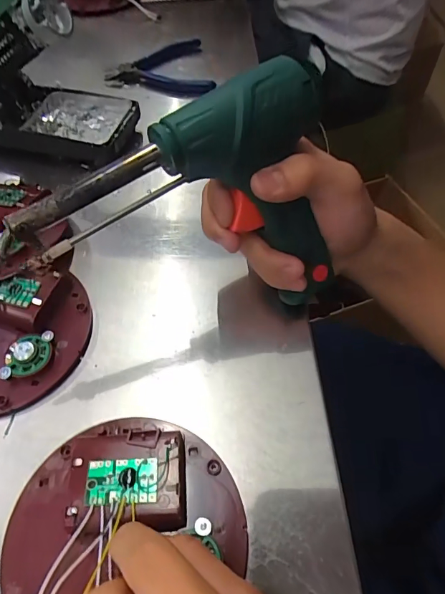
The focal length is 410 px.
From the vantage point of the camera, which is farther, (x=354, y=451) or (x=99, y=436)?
(x=354, y=451)

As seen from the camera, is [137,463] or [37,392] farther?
[37,392]

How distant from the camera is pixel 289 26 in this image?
82.5 centimetres

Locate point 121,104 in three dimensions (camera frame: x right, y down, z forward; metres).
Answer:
(-0.103, -0.194, 0.419)

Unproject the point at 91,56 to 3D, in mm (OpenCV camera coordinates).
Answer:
(-223, -406, 699)

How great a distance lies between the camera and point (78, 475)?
0.20 m

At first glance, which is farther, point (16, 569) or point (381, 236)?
point (381, 236)

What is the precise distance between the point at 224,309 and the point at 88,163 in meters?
0.19

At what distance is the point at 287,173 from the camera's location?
22.4 cm

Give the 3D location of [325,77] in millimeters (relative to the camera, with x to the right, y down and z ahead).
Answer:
(185, -396, 761)

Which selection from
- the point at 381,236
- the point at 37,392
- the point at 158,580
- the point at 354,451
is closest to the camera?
the point at 158,580

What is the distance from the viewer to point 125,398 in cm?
37.6

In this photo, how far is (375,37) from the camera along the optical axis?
73.9 centimetres

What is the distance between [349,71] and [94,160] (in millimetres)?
592

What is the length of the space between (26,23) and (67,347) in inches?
10.09

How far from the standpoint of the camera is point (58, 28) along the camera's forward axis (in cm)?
34.7

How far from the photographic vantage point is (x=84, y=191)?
0.20m

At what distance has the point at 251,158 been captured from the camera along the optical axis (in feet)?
0.72

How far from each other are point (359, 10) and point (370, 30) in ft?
0.16

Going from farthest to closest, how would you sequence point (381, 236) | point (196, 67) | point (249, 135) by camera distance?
1. point (196, 67)
2. point (381, 236)
3. point (249, 135)

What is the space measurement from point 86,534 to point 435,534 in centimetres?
27.4

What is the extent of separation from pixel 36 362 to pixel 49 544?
10.4cm

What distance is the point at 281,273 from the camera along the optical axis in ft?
0.85
